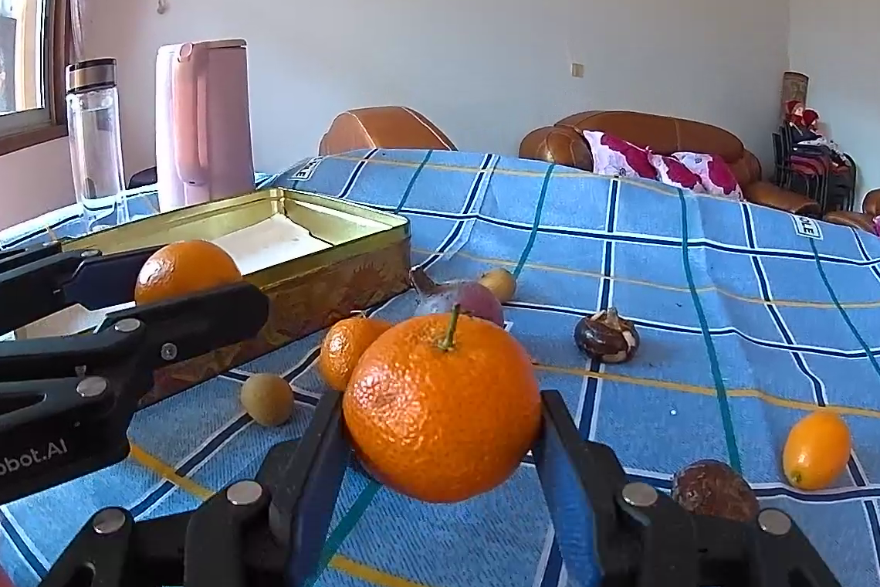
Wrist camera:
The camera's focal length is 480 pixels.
Prompt: To reach the rougher mandarin seen at 440,417 starting at the kumquat, which would be the wrong way to move in the image, left or right?
Response: right

Prompt: For a grab at the centre of this view, which way would the grab be too far relative to the kumquat, right or left?
Response: left

Prompt: Suppose the wrinkled brown fruit seen at 715,492 and the rougher mandarin seen at 440,417 switched positions. On which side of the rougher mandarin seen at 440,417 would the wrinkled brown fruit seen at 715,492 then be, right or left?
Response: left

Prompt: Suppose the arm on whichever side of the frame is closer handles the wrinkled brown fruit seen at 715,492. Is that the right-side arm?
Response: yes

Prompt: Is it true that the rougher mandarin seen at 440,417 is closer to the camera than the wrinkled brown fruit seen at 715,492?
Response: yes

Prompt: Applying a synthetic depth-of-field filter focused right near the lens, which would lose more detail, the rougher mandarin seen at 440,417 or the kumquat?
Response: the kumquat

